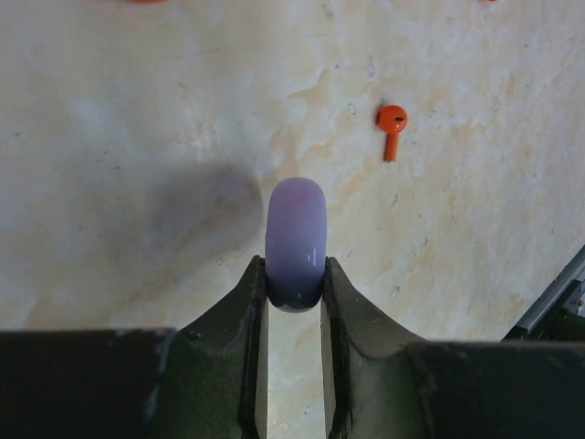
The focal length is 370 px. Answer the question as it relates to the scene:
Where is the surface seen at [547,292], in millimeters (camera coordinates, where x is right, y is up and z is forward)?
(350, -100, 494)

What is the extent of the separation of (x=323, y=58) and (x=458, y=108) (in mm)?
130

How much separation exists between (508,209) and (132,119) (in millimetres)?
341

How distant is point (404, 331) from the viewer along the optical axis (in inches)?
3.13

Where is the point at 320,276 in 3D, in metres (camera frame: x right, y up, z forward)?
(0.009, -0.019, 0.123)

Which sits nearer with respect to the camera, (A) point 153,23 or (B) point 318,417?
(A) point 153,23

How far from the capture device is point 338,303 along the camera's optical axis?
96 mm

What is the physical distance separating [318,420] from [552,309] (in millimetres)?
441

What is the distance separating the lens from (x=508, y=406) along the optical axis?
30 millimetres

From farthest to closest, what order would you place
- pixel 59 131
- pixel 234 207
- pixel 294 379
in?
pixel 294 379
pixel 234 207
pixel 59 131

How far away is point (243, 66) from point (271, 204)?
0.209ft

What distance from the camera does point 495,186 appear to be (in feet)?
1.040

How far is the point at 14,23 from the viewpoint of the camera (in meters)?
0.103

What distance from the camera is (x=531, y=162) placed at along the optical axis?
35.6 cm

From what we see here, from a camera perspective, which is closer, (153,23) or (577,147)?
(153,23)

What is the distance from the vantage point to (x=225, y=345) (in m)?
0.068

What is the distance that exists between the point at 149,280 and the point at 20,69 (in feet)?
0.263

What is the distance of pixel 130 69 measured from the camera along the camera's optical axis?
0.406ft

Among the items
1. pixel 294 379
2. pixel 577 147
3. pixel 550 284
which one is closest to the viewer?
pixel 294 379

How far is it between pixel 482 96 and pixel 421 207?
0.102 metres

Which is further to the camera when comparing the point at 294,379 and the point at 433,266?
the point at 433,266

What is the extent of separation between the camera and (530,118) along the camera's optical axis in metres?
0.333

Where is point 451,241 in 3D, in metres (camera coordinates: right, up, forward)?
(0.125, -0.017, 0.287)
